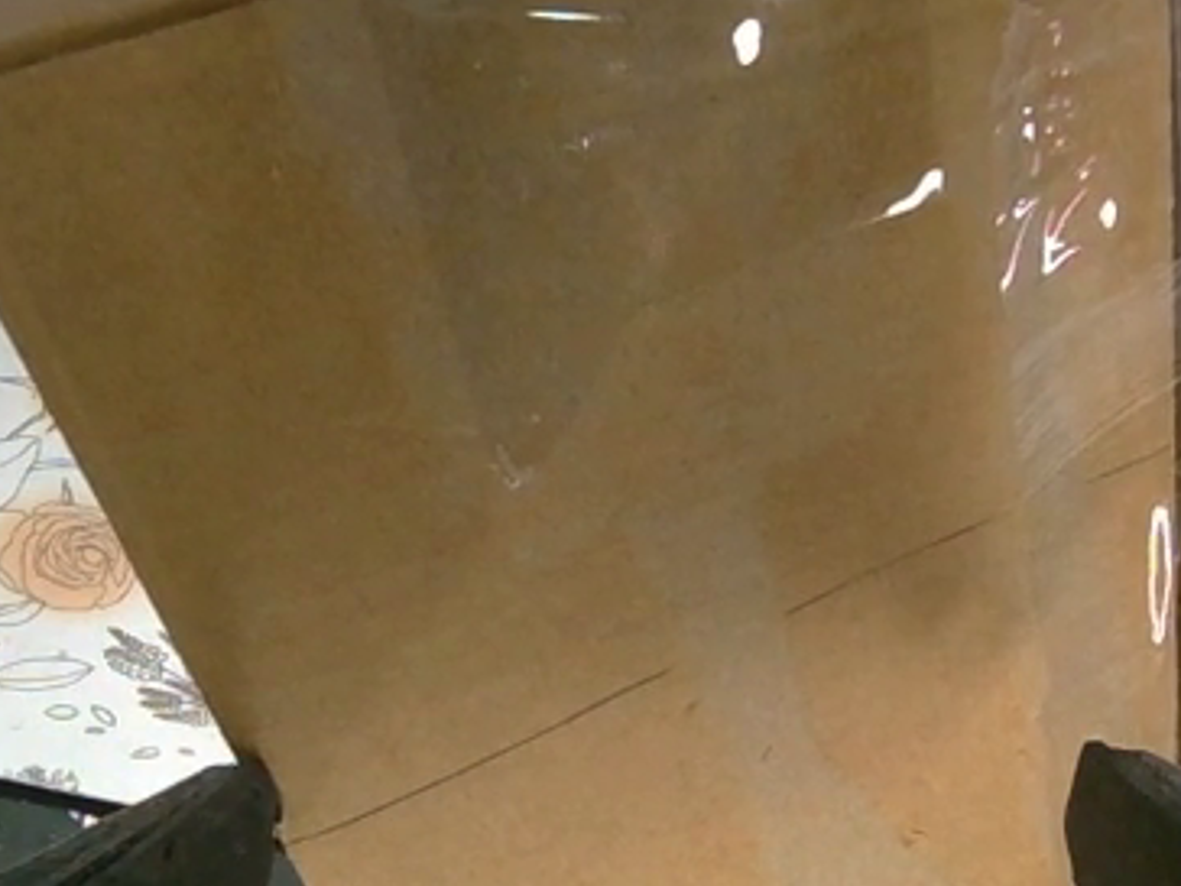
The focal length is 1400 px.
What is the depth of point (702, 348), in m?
0.136
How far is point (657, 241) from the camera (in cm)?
12.9
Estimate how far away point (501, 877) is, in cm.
16.3
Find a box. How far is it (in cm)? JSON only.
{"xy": [553, 167], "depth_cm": 12.2}
